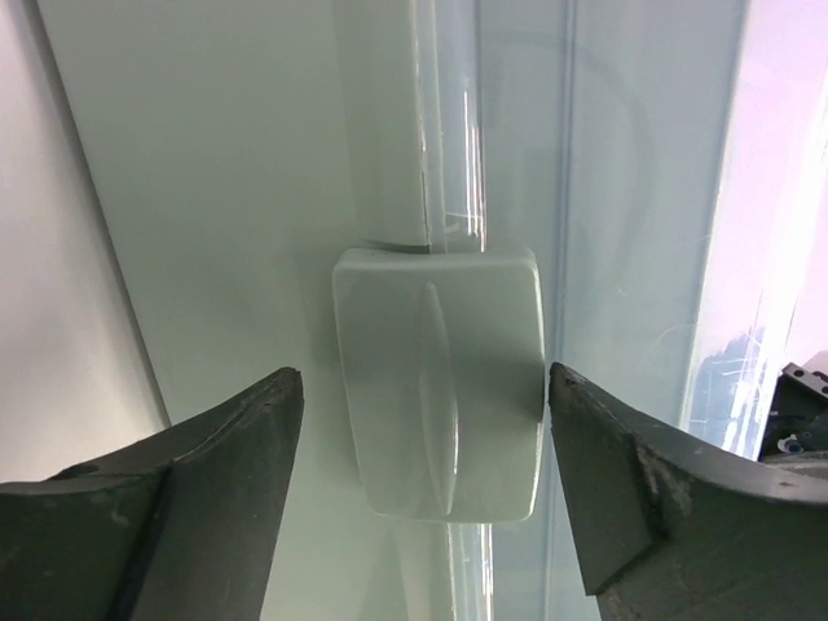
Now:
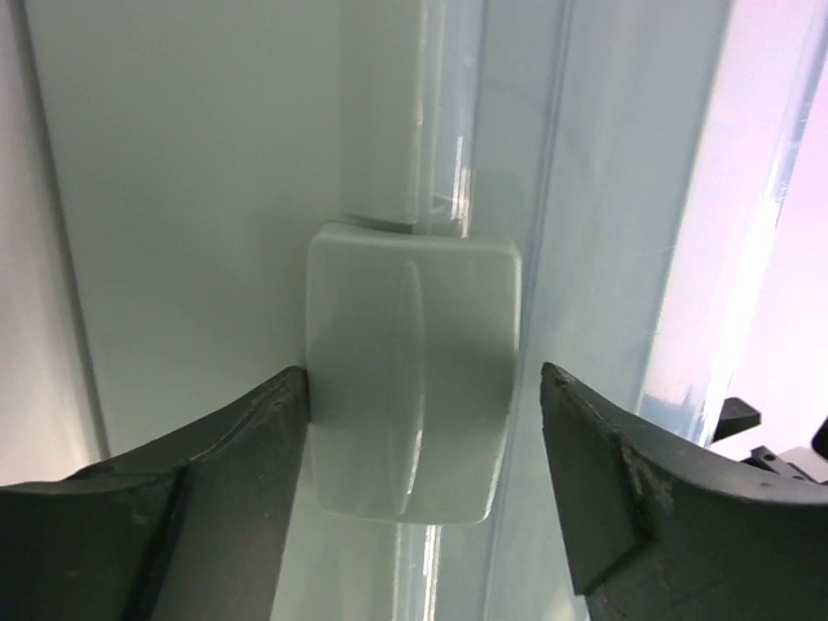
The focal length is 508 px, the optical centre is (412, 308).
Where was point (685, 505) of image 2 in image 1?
on the gripper
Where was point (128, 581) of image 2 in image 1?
on the gripper
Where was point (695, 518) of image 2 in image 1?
on the gripper
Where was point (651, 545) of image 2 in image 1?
on the gripper
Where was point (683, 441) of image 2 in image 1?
on the gripper
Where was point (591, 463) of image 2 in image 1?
on the gripper
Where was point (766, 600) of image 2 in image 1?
on the gripper
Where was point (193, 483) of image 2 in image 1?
on the gripper
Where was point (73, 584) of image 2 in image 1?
on the gripper
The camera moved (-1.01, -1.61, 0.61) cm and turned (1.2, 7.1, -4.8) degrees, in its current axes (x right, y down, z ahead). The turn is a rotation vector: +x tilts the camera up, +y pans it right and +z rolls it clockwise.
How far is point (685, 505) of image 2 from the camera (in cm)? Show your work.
Match in image 1: it moves with the camera, so can't triangulate
Depth by eye ≈ 6.3 cm
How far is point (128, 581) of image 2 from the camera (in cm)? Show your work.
Match in image 1: it moves with the camera, so can't triangulate
Depth by eye ≈ 6.3 cm
